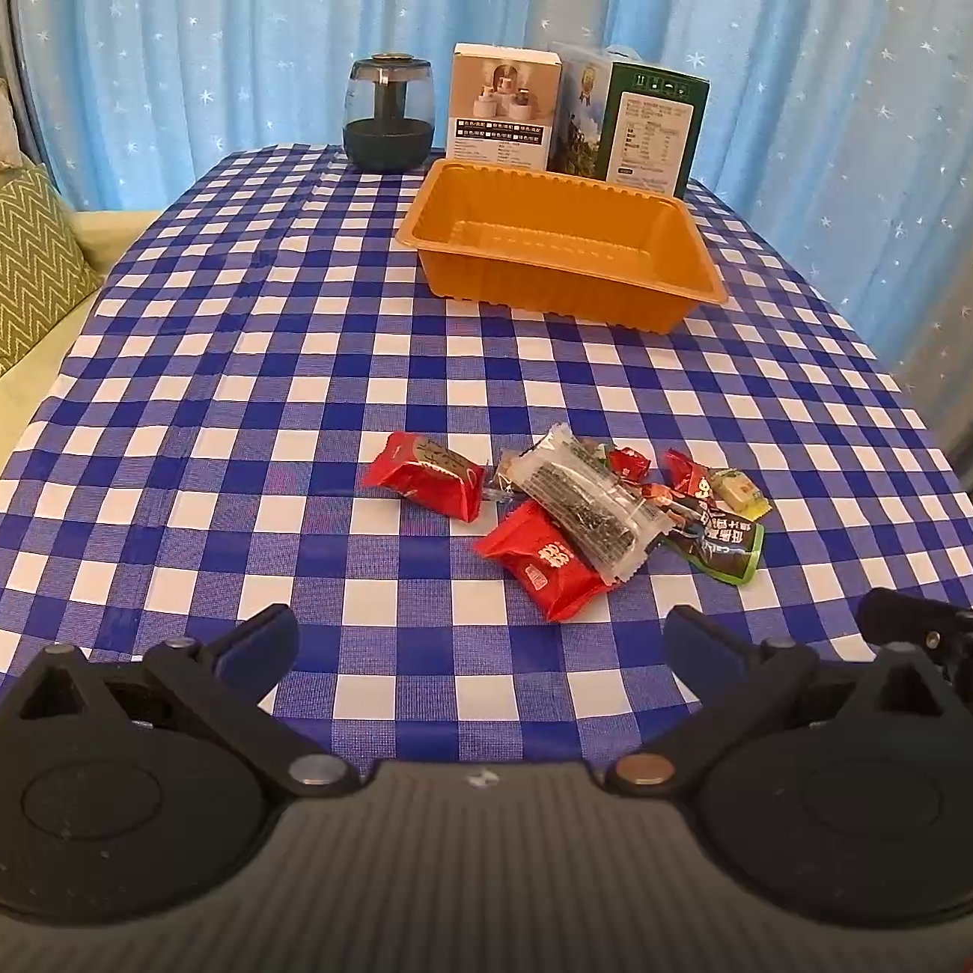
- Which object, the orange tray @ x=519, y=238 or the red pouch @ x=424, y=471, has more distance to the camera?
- The orange tray is the more distant one.
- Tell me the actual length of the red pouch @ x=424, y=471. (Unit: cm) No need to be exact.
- Looks like 6 centimetres.
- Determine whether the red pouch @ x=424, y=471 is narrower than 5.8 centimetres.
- Yes.
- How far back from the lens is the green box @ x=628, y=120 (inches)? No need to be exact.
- It's about 21 inches away.
